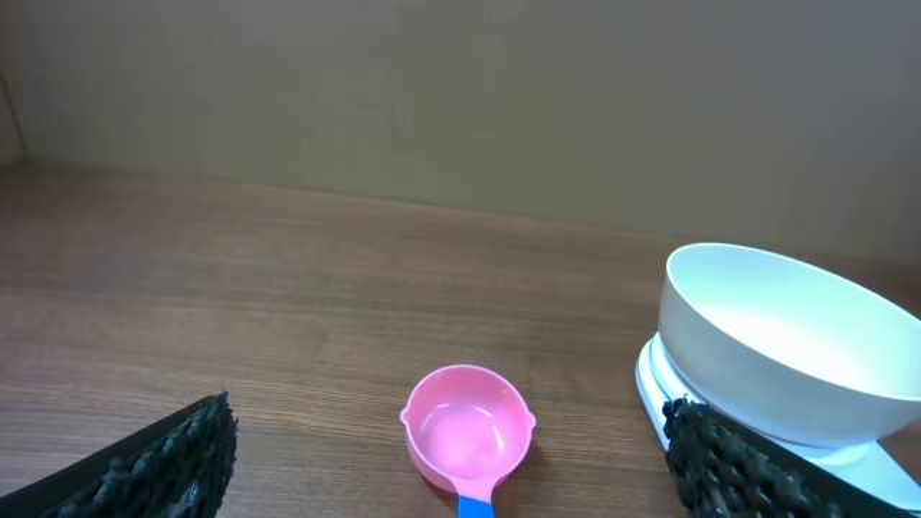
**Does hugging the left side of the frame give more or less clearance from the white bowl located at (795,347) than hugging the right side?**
More

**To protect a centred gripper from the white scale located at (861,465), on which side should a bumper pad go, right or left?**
Right

